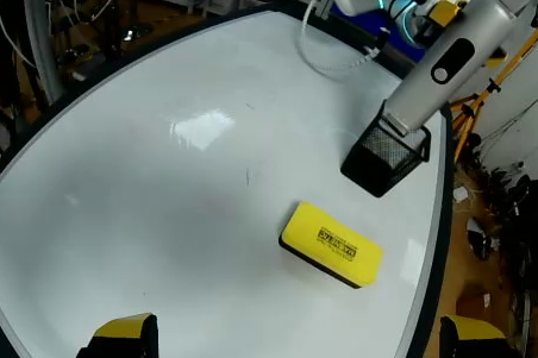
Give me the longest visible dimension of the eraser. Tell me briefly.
Looks like 11.9 centimetres.
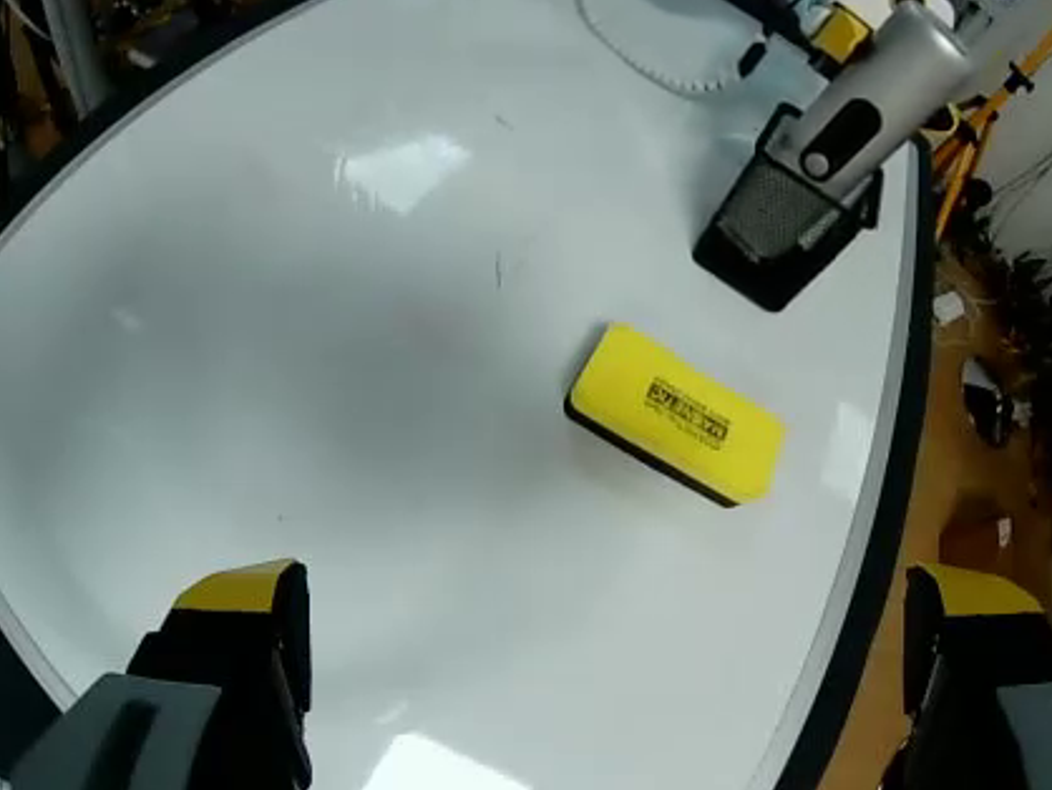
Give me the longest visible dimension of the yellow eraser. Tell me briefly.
Looks like 11.7 centimetres.
